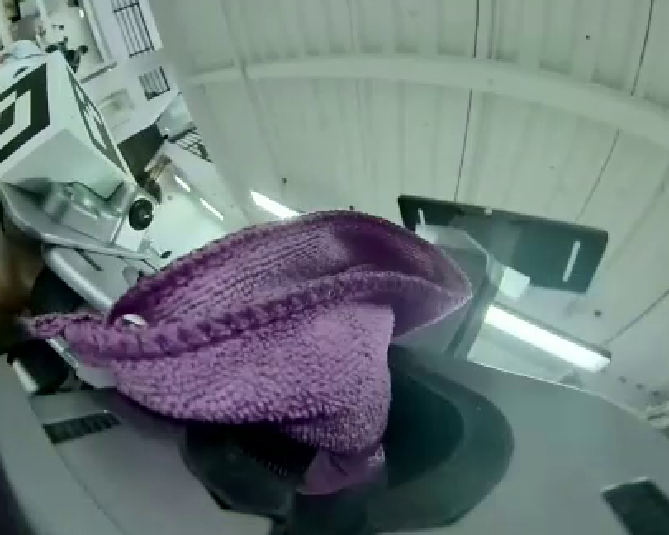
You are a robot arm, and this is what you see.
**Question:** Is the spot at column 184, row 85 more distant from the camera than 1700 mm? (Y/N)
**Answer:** Y

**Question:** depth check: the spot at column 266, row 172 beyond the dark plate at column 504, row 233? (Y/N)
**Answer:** Y

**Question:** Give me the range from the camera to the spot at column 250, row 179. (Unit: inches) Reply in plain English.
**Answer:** From the viewpoint of this photo, the spot at column 250, row 179 is 128.5 in away.

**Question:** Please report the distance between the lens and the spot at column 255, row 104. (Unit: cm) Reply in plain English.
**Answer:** From the viewpoint of this photo, the spot at column 255, row 104 is 208.5 cm away.

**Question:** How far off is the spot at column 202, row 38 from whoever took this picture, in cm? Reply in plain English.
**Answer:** Seen from the camera, the spot at column 202, row 38 lies at a depth of 186.9 cm.

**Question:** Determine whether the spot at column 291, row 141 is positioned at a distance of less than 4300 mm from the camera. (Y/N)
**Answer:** Y

